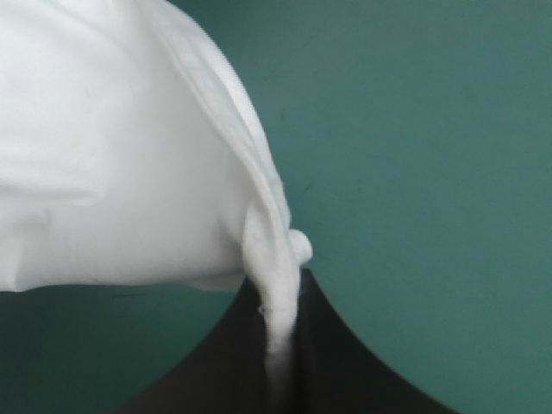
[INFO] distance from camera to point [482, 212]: 0.304 m.
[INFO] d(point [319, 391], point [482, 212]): 0.277 m.
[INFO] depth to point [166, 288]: 0.295 m.
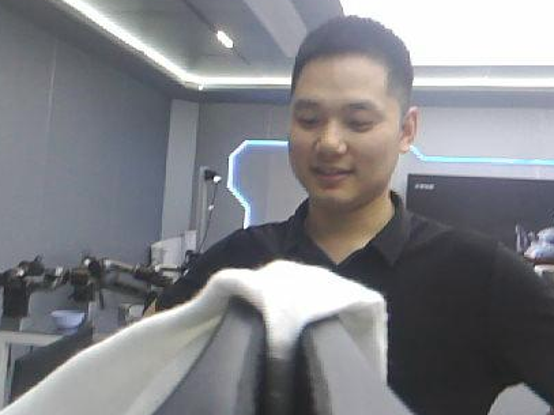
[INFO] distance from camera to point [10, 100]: 2.709 m.
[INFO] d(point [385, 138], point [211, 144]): 3.201 m.
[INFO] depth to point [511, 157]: 3.502 m.
